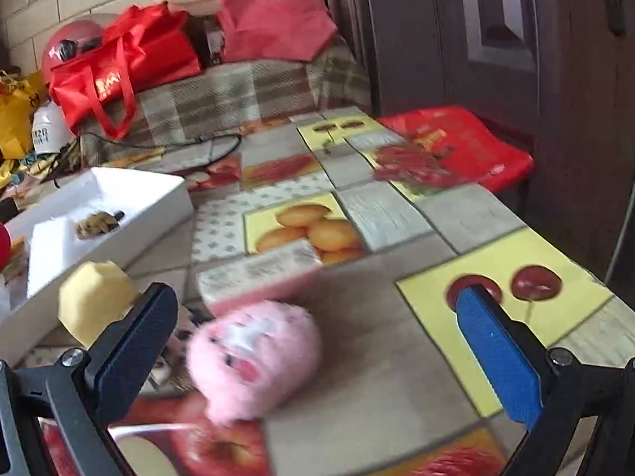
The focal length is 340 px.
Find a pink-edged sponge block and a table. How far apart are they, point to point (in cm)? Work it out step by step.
Pink-edged sponge block: at (261, 274), depth ≈ 18.6 cm
Table: at (429, 212), depth ≈ 28.4 cm
Offset in the image plane ≈ 13.4 cm
Depth offset = 28.4 - 18.6 = 9.8 cm
Total distance = sqrt(offset in the image plane^2 + depth offset^2) = sqrt(13.4^2 + 9.8^2) = 16.6 cm
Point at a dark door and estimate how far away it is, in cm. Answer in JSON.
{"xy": [511, 11], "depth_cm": 46.4}
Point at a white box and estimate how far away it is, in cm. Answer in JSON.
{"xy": [147, 182], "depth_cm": 38.3}
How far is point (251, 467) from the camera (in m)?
0.116
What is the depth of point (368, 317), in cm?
19.9
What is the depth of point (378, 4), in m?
0.667
